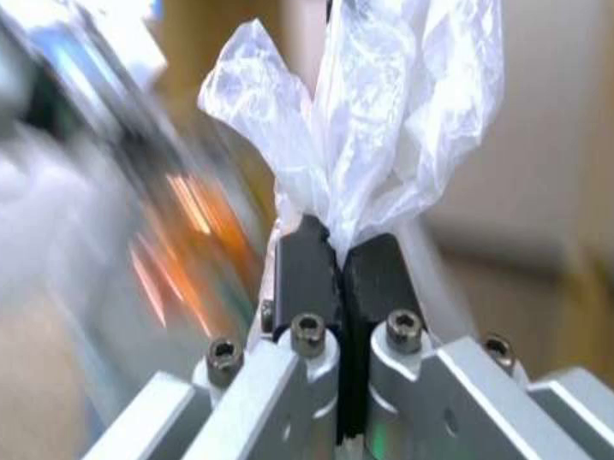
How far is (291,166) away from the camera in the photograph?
13.0cm

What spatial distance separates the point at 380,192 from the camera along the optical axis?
0.122 m

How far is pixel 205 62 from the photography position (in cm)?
81.2

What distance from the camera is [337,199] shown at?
0.123 m

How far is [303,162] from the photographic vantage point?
13.0cm
